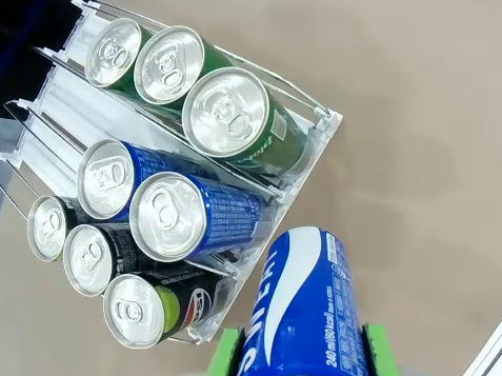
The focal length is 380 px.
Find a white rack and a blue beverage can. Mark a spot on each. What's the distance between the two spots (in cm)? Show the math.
White rack: pixel (58, 138), depth: about 39.0 cm
Blue beverage can: pixel (184, 217), depth: about 20.8 cm
Difference across the image: about 25.7 cm
Depth difference = 39.0 - 20.8 = 18.2 cm
Straight-line distance = sqrt(difference across the image^2 + depth difference^2) = sqrt(25.7^2 + 18.2^2) = 31.5 cm
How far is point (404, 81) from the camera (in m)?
0.32
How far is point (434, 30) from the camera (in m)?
0.31
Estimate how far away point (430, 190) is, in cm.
31.7
